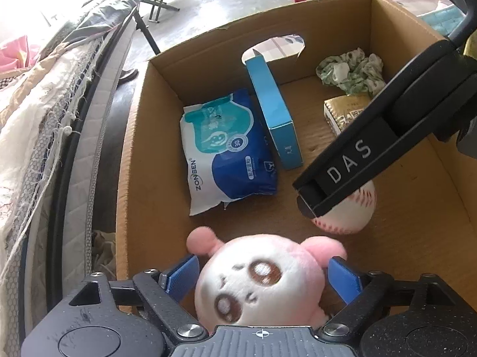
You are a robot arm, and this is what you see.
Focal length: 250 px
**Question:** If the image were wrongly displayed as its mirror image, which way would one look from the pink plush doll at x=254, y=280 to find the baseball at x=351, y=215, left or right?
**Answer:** left

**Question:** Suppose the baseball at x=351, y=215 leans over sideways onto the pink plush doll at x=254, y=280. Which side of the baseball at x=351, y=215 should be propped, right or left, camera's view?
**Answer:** left

